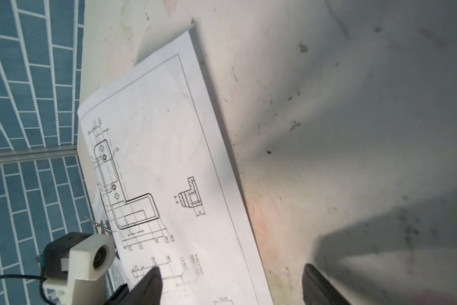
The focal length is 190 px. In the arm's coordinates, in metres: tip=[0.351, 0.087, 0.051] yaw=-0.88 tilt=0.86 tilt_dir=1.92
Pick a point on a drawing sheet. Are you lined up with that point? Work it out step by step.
Drawing sheet: at (177, 171)
Where the gripper would land if lowered vertically: (268, 243)
Error right in the picture ≈ -0.061 m
Error up in the picture ≈ 0.038 m
Picture right, in the arm's axes = (cos(yaw), sin(yaw)) = (cos(-0.88), sin(-0.88)) = (0.637, -0.771)
Picture up, in the arm's axes = (-sin(yaw), cos(yaw)) = (0.771, 0.637)
Move = error right × picture right + error up × picture up = -0.061 × (0.637, -0.771) + 0.038 × (0.771, 0.637) = (-0.010, 0.071) m
New position = tip + move = (0.351, 0.087) + (-0.010, 0.071) = (0.341, 0.158) m
Distance to move = √((-0.010)² + 0.071²) = 0.072 m
Lined up (within 0.02 m)? 0.072 ≥ 0.02, so no
